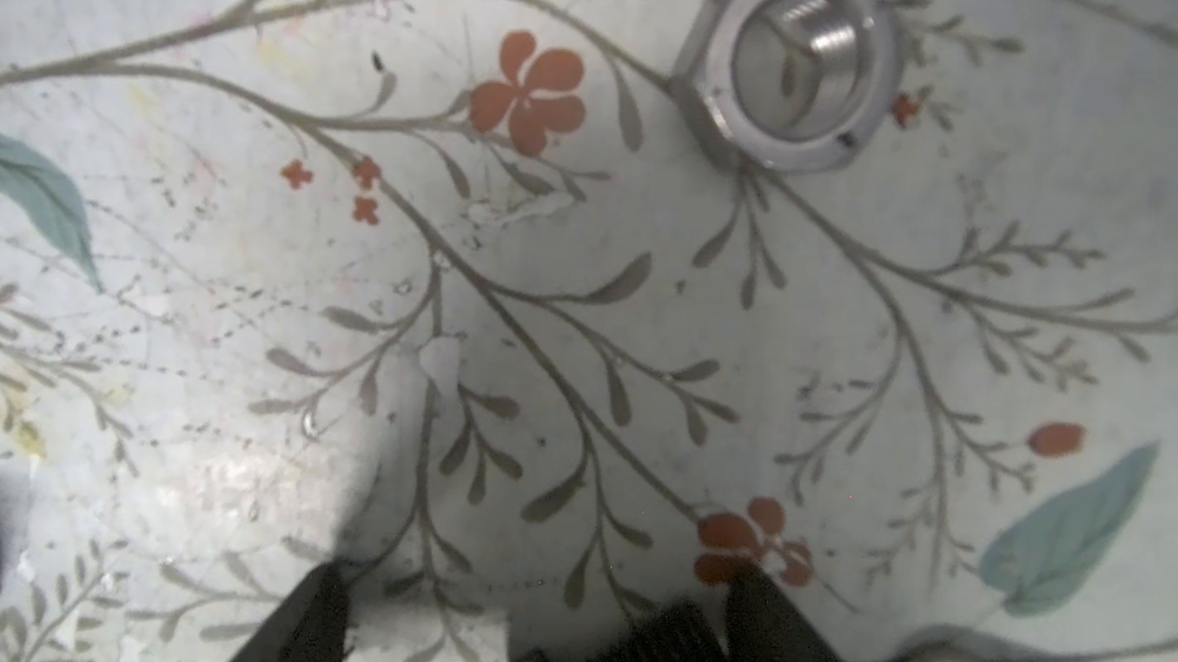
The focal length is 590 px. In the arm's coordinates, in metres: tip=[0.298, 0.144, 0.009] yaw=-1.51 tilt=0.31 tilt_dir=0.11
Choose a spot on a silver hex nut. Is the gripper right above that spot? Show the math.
Silver hex nut: pixel (787, 66)
Spot straight below the gripper: (532, 589)
Error right in the picture ≈ 0.035 m
Error up in the picture ≈ 0.077 m
Picture right, in the arm's axes = (cos(yaw), sin(yaw)) = (cos(-1.51), sin(-1.51)) = (0.061, -0.998)
Picture up, in the arm's axes = (-sin(yaw), cos(yaw)) = (0.998, 0.061)
Move = error right × picture right + error up × picture up = 0.035 × (0.061, -0.998) + 0.077 × (0.998, 0.061) = (0.079, -0.030) m
Goal = tip + move = (0.298, 0.144) + (0.079, -0.030) = (0.377, 0.114) m
Distance to move = √(0.079² + (-0.030)²) = 0.085 m
Lined up (within 0.02 m)? 0.085 ≥ 0.02, so no
